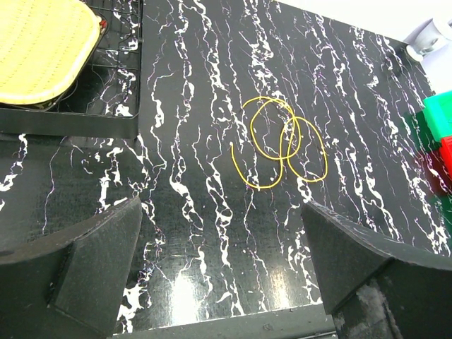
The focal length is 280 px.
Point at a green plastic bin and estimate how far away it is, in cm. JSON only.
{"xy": [438, 105], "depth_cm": 68.8}
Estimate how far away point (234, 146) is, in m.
0.462
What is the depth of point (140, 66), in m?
0.424
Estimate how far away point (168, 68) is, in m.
0.481
